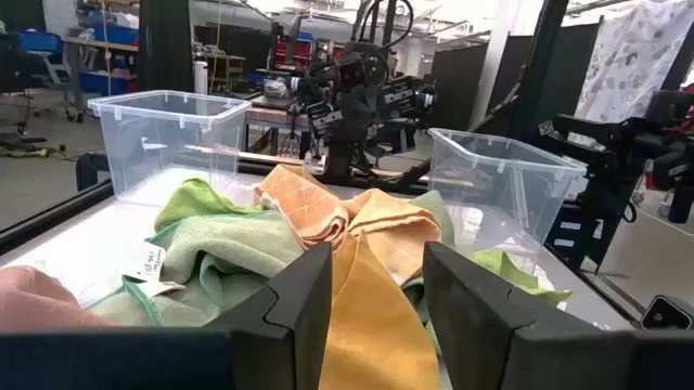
Where should a text box go to avoid covering the cloth @ (x=39, y=308), right or left? Format: JSON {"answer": "right"}
Is the horizontal gap from the green towel @ (x=196, y=200) to the left edge bigger than half the image width? Format: JSON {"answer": "no"}
If this photo were flipped left-to-right, on which side would the cloth @ (x=39, y=308) appear, right or left? Format: JSON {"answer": "right"}
